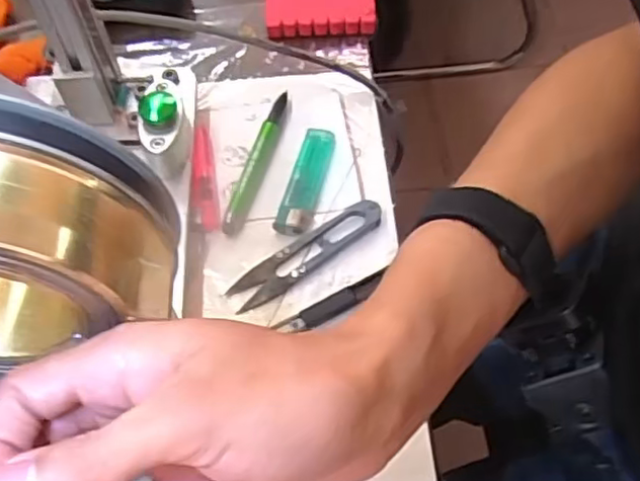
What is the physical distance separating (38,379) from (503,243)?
0.565ft

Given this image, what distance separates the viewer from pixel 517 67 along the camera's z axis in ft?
4.479

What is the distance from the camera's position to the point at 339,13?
1.594 feet

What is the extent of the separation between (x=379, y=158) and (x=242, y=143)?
9.2 cm

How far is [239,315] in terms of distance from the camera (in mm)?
369

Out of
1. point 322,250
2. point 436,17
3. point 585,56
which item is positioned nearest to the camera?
point 585,56

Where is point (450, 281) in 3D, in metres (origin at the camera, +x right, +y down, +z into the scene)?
(0.046, 0.015, 0.231)

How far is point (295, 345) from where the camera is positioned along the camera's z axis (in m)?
0.195

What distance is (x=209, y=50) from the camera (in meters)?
0.484

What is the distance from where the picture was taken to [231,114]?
1.479 feet

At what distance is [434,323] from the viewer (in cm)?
21.8

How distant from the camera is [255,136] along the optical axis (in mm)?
438

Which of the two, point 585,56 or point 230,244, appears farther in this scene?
point 230,244

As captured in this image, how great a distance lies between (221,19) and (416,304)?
36.7cm

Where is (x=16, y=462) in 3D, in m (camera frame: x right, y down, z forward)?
(-0.089, 0.065, 0.185)

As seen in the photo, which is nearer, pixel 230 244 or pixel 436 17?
pixel 230 244

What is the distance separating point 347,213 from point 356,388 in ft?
0.718

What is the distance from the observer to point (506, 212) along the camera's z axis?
0.857 feet

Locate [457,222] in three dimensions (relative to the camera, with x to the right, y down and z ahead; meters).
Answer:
(0.053, -0.007, 0.253)

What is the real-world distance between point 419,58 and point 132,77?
1.281 m

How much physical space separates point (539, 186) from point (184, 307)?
0.663 ft

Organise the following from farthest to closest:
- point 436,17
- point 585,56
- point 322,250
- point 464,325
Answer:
1. point 436,17
2. point 322,250
3. point 585,56
4. point 464,325
